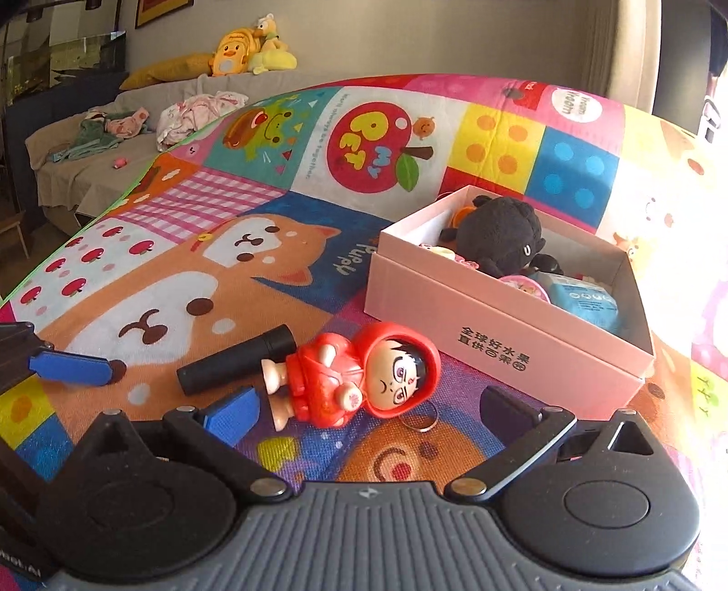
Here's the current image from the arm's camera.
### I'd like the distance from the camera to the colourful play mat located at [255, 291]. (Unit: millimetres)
The depth is 267 mm.

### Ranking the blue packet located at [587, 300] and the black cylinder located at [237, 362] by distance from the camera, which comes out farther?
The blue packet is more distant.

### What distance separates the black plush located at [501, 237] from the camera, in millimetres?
Somewhere near 275 mm.

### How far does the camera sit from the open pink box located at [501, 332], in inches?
Approximately 7.7 in.

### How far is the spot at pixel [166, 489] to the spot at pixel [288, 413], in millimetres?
About 113 mm apart.

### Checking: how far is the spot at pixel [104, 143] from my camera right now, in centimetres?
105.2 cm from the camera.

